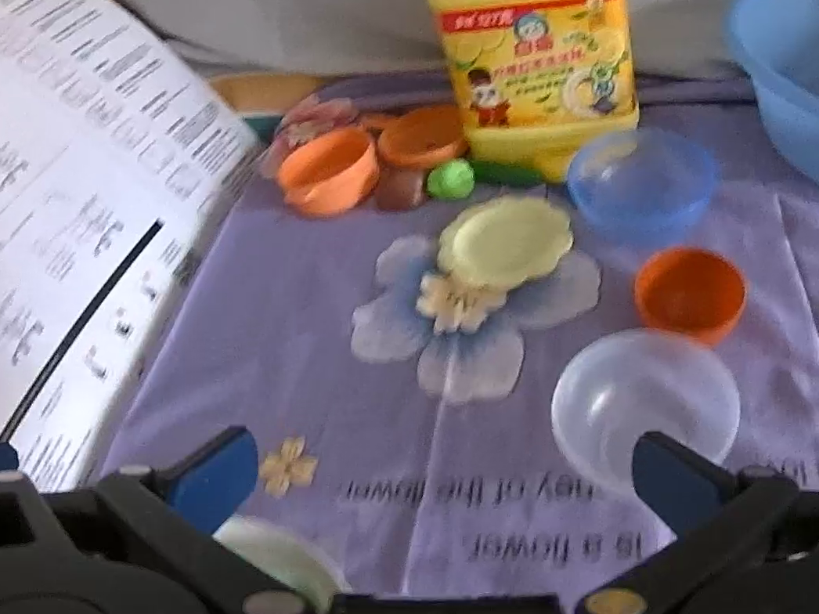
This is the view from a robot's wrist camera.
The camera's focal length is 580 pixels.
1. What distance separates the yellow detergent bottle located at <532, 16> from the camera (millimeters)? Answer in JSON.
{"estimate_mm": 390}
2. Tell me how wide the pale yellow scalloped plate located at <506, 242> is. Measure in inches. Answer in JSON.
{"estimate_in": 4.0}
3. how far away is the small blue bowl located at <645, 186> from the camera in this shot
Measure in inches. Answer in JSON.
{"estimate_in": 16.6}
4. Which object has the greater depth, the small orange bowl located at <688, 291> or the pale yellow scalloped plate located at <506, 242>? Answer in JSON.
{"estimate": "pale yellow scalloped plate"}
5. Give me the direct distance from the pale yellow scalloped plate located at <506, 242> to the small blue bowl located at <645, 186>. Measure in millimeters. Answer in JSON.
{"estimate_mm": 118}
